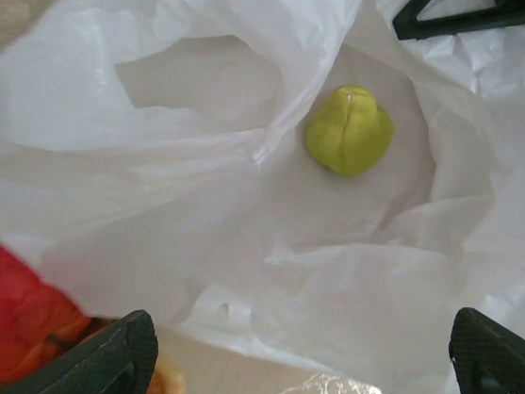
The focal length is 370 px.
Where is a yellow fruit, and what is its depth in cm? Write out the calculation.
Pixel: (351, 131)
Edge pixels: (322, 164), (376, 102)
Size in the image = √((376 - 322)² + (164 - 102)²) = 82 px
True size ≈ 6.9 cm
Depth = focal length · true size / size in the image = 370 · 6.9 / 82 = 31.1 cm
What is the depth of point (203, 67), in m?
0.341
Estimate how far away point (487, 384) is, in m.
0.080
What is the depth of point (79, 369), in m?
0.067
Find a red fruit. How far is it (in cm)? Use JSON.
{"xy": [41, 320], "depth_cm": 16.0}
